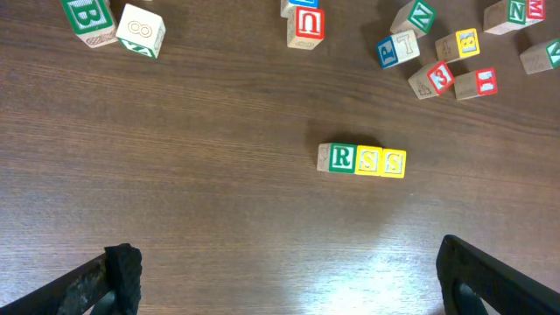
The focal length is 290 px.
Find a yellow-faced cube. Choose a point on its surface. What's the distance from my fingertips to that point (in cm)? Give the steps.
Where the fingertips would meet: pixel (277, 258), depth ≈ 9.5 cm
Yellow-faced cube: pixel (370, 153), depth ≈ 29.9 cm
Forward = object depth - fingertip depth = 29.9 - 9.5 = 20.4 cm
Right of the fingertips ≈ 9.6 cm
Down from the fingertips ≈ -3.8 cm
Distance = √(forward² + right² + down²) = √(20.4² + 9.6² + (-3.8)²) = 22.9 cm
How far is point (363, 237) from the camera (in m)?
0.336
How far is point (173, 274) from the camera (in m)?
0.283
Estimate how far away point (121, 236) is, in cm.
26.9
